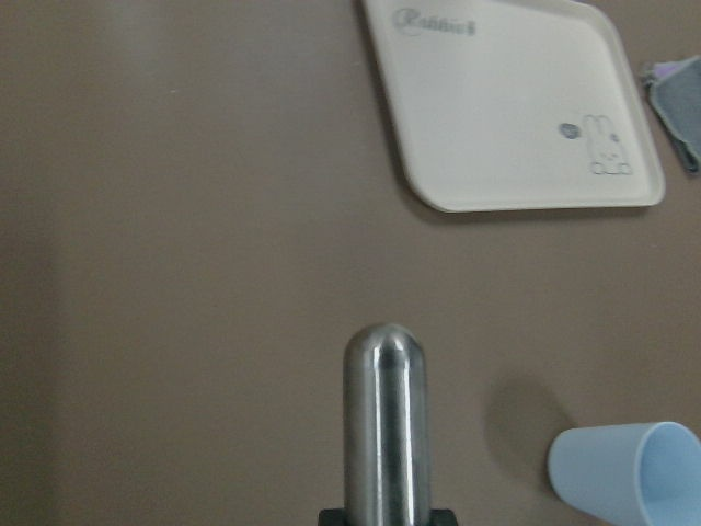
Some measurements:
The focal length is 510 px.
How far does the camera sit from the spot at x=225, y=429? 11.5 inches.
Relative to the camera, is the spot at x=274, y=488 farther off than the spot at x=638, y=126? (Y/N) N.
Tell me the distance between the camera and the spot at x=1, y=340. 10.1 inches.
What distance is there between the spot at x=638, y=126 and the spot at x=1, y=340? 22.7 inches.
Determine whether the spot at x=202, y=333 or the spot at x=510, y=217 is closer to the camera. The spot at x=202, y=333.
